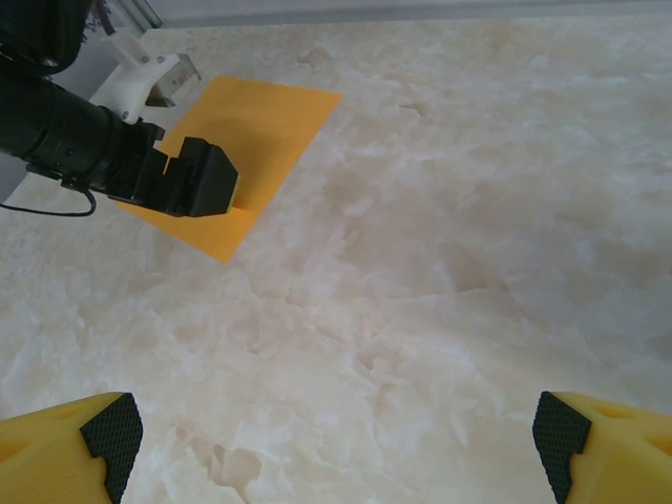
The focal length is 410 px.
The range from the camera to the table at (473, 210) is 290 mm.
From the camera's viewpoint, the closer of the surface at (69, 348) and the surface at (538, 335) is the surface at (538, 335).
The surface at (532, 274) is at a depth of 254 mm.
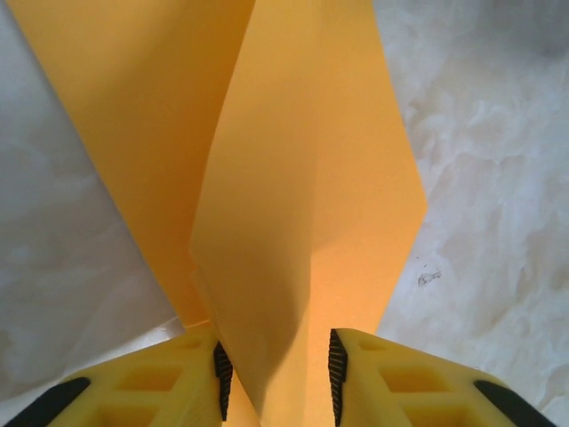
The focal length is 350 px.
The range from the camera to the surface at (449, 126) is 141 mm.
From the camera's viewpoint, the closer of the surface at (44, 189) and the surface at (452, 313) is the surface at (44, 189).
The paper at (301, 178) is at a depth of 98 mm.
